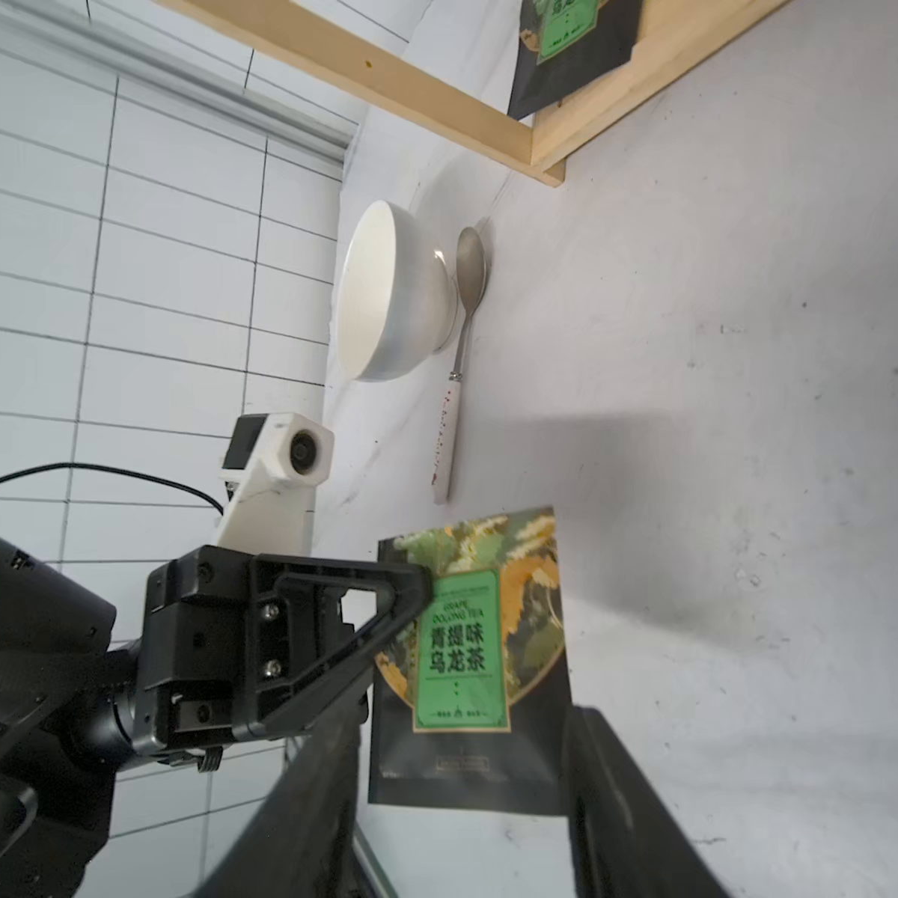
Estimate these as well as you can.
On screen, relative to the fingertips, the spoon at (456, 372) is higher.
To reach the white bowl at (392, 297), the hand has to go left.
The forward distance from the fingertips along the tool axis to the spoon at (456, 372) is 279 mm.
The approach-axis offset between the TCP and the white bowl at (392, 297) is 260 mm.
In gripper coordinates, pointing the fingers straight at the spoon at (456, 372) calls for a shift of 7 mm left and 25 mm down.
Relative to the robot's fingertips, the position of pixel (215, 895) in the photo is lower.
